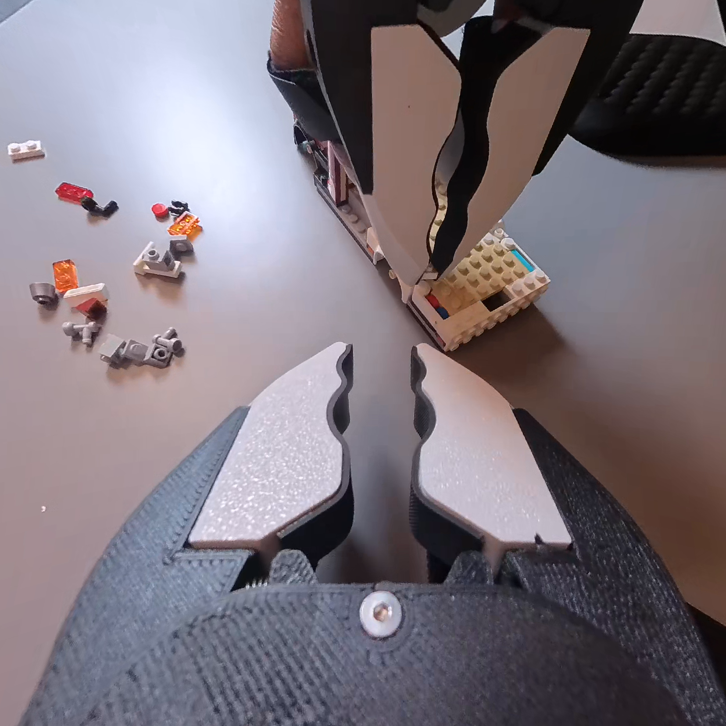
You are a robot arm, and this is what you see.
The matte grey-brown table at column 235, row 88 is at a depth of 0.26 m.
The spot at column 578, row 275 sits 0.20 m from the camera.
Of the spot at column 281, row 555 and the spot at column 208, row 19, the more distant from the viewpoint is the spot at column 208, row 19.
The estimated depth of the spot at column 384, row 103 from the camera is 0.10 m.
The front-to-back separation from the spot at column 250, row 579 back to the spot at column 561, row 179 is 0.18 m.
In camera coordinates, the spot at column 560, row 21 has a depth of 0.10 m.
Between the spot at column 578, row 275 and the matte grey-brown table at column 235, row 88, the distance is 0.26 m.
